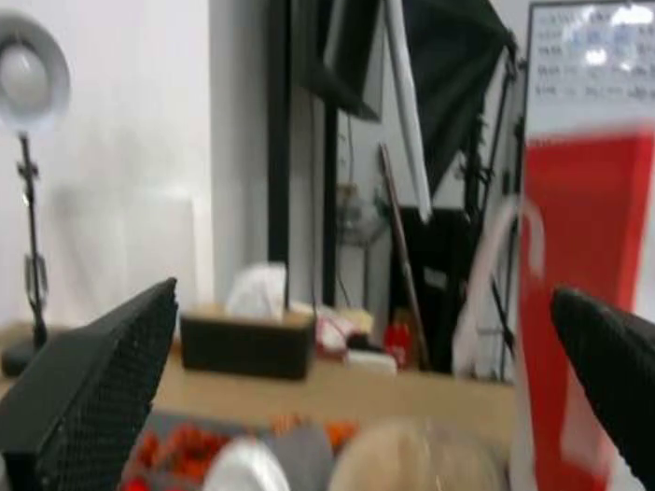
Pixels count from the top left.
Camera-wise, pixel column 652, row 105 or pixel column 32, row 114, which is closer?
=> Pixel column 32, row 114.
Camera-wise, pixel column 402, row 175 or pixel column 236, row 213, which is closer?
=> Pixel column 236, row 213.
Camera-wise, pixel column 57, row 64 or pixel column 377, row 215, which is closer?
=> Pixel column 57, row 64.
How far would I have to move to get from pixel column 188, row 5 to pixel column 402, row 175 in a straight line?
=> Approximately 80.9 inches.
